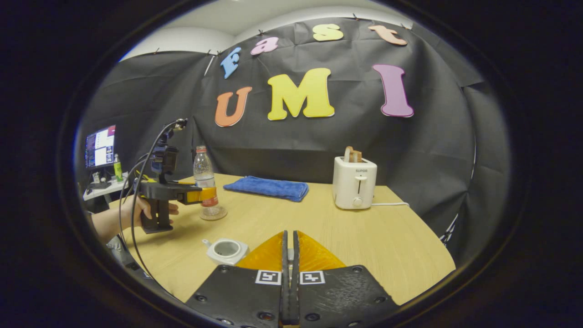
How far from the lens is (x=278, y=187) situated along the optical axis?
60.6cm

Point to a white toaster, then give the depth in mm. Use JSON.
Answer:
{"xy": [354, 183], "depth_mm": 399}

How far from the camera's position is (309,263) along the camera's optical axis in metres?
0.08

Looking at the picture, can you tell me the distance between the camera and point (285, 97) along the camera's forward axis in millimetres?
694

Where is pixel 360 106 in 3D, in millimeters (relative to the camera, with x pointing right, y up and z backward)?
(291, 298, -521)

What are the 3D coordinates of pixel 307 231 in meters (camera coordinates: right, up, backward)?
(0.037, -0.181, -0.328)

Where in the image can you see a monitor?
(99,146)

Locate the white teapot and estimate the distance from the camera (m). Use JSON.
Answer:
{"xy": [226, 250], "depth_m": 0.189}

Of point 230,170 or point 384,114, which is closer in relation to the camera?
point 384,114

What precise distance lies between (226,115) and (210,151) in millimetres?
329

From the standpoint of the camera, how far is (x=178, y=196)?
22.6 centimetres

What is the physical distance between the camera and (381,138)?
51.9cm

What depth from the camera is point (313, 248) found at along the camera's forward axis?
0.10 m

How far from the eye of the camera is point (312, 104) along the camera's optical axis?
634mm

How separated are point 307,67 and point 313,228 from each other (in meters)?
0.83

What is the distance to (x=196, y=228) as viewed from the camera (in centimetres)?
30.0

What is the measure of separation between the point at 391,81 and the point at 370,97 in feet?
0.49

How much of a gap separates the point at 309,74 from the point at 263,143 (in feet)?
1.65

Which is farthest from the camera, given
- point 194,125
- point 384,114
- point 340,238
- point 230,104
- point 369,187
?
point 194,125

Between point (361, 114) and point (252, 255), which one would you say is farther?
point (361, 114)
